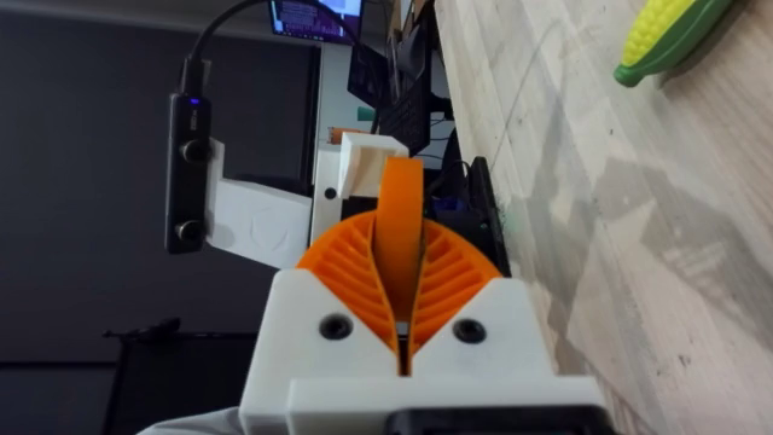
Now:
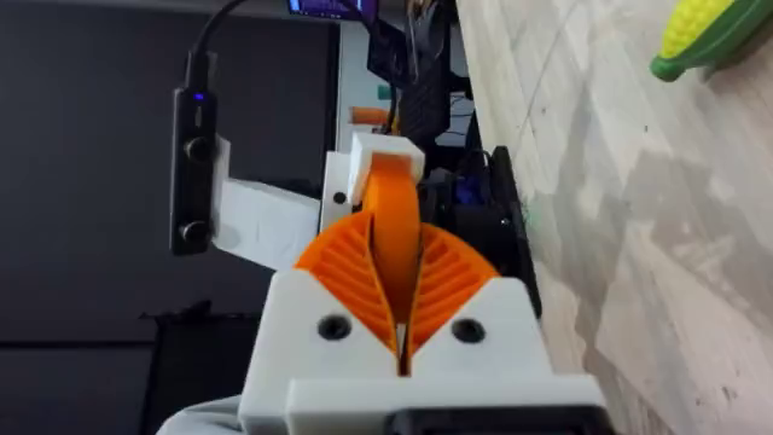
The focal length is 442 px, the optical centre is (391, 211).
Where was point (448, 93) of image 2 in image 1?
[429, 113]
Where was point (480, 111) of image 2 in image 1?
[460, 126]
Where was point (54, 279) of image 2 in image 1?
[13, 294]
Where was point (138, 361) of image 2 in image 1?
[99, 383]
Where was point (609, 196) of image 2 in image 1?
[579, 198]
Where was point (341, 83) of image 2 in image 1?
[321, 105]
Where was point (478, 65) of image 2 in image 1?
[459, 83]
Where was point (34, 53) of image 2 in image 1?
[7, 62]
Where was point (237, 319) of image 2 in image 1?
[206, 338]
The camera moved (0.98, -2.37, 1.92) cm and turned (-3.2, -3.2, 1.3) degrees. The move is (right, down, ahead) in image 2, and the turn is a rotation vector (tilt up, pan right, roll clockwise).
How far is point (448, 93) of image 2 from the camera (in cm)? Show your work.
Same point in image 1: (429, 113)
Lens distortion: small
With the camera's turn undone = (429, 113) rotated by (3.2, 3.2, -1.3) degrees = (452, 85)
Disparity in y = 85 - 93 = -8 px, too small to triangulate
Depth by eye: about 88.6 cm
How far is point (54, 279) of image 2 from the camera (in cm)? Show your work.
Same point in image 1: (13, 294)
Lens distortion: small
With the camera's turn undone = (13, 294) rotated by (3.2, 3.2, -1.3) degrees = (59, 273)
Disparity in y = 273 - 279 = -6 px, too small to triangulate
Depth by eye: about 208.7 cm
